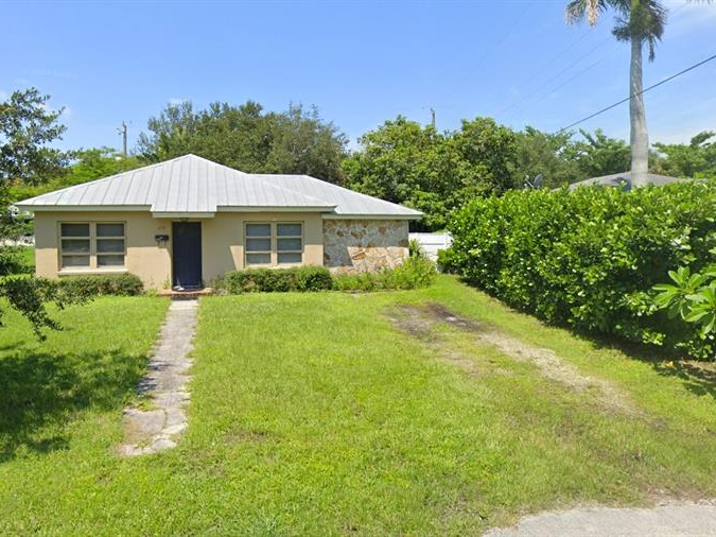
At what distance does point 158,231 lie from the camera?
524 inches

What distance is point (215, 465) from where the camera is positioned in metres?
3.80

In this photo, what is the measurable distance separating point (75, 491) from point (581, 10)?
26697 mm

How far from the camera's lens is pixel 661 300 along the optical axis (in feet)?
20.4

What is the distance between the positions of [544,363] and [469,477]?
4041 millimetres

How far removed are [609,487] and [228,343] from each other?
213 inches

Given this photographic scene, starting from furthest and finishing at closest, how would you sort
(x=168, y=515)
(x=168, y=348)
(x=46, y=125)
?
1. (x=168, y=348)
2. (x=46, y=125)
3. (x=168, y=515)

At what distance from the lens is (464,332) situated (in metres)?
9.40

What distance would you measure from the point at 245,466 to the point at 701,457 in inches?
144

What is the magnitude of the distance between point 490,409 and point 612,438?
107 centimetres

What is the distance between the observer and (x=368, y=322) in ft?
32.3

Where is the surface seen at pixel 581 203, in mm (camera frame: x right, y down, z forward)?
(3771, -1116, 9233)

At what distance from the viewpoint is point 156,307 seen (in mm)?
10800

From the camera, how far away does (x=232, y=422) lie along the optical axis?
15.1 ft

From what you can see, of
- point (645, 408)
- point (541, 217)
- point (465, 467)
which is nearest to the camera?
point (465, 467)

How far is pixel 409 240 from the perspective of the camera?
59.0ft

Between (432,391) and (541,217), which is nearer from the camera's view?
(432,391)

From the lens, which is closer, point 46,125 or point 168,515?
point 168,515

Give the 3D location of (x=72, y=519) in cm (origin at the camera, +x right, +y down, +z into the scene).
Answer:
(-176, 155, 297)

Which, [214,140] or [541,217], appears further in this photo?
[214,140]

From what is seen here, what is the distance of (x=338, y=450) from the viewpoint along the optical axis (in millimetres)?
4122

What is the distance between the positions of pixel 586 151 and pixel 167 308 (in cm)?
4036

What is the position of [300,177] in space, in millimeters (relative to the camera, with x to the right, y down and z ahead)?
(-2179, -3369, 18843)
